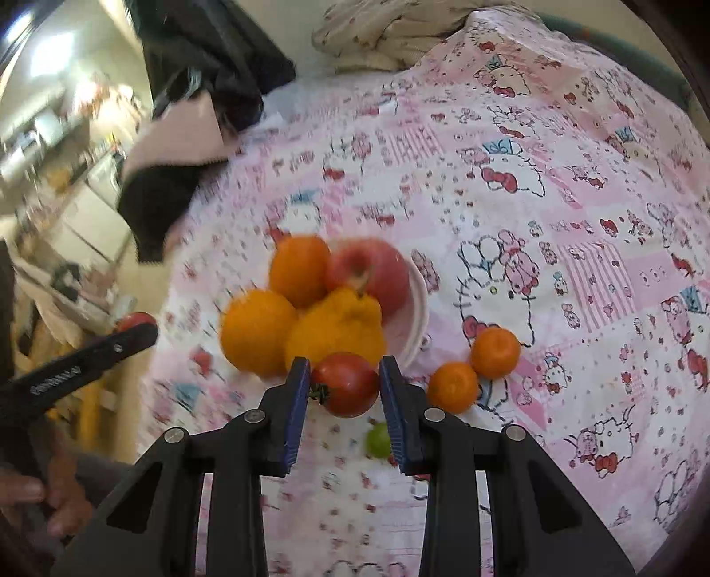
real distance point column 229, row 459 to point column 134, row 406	139.5 cm
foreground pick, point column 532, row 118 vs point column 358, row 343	Point column 358, row 343
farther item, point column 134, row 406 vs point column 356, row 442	Point column 134, row 406
